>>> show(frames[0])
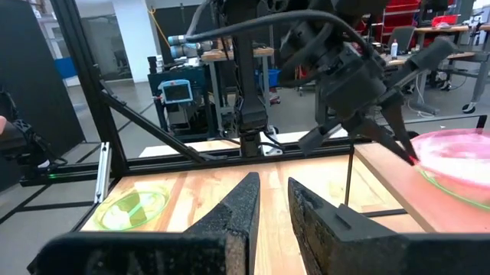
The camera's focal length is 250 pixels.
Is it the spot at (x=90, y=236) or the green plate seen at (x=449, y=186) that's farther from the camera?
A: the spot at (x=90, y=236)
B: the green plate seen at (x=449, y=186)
B: the green plate seen at (x=449, y=186)
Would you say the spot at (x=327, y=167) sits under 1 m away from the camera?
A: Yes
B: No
A: Yes
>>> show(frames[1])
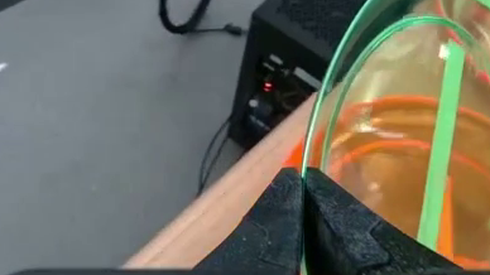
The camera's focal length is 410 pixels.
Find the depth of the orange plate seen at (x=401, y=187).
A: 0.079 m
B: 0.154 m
B: 0.154 m
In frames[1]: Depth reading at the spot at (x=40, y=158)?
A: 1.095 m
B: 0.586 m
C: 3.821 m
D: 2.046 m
A: 1.095 m
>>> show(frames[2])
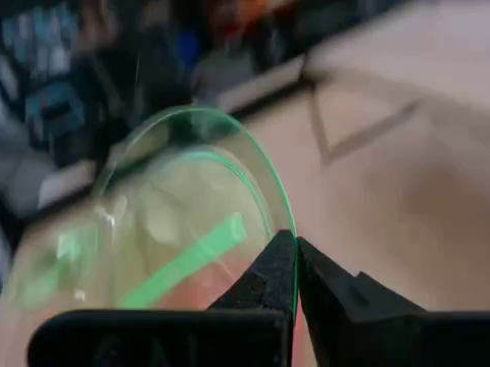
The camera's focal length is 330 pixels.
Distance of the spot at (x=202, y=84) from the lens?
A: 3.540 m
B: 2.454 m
A: 3.540 m
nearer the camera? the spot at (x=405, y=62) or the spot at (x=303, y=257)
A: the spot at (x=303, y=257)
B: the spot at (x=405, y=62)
A: the spot at (x=303, y=257)
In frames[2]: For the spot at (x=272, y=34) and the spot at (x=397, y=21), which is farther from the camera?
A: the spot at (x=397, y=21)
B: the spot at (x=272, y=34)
B: the spot at (x=272, y=34)
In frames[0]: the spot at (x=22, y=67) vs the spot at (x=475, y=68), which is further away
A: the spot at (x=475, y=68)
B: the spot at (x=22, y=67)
A: the spot at (x=475, y=68)
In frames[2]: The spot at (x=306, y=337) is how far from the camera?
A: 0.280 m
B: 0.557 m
A: 0.280 m
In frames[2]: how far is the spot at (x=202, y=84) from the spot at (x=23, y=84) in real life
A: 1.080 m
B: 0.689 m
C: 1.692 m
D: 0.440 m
C: 1.692 m
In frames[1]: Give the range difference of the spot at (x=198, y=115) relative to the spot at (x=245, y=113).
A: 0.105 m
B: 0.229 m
B: 0.229 m
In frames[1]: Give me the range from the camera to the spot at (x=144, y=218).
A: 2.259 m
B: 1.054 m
B: 1.054 m
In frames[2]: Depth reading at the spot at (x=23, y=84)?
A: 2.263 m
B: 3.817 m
A: 2.263 m
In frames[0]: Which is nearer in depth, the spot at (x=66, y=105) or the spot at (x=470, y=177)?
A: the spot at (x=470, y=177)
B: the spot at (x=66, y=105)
A: the spot at (x=470, y=177)
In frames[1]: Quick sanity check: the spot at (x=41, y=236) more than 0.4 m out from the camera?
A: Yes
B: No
A: Yes
